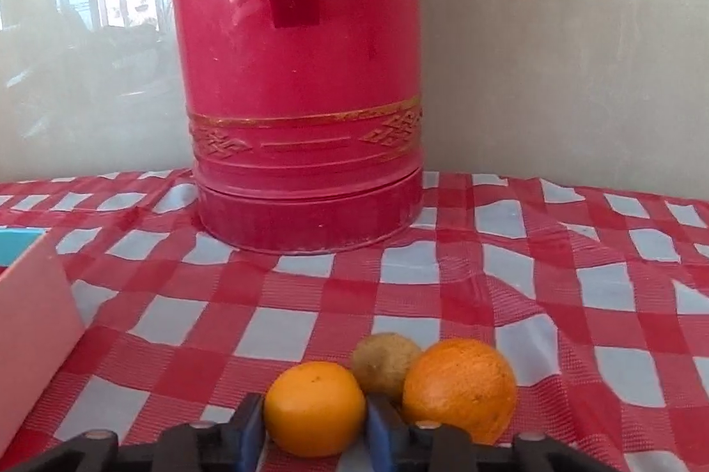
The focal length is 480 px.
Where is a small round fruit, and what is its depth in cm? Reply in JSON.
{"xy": [314, 407], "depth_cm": 12.7}
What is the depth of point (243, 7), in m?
0.199
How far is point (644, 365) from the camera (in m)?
0.174
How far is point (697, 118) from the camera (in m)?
0.289
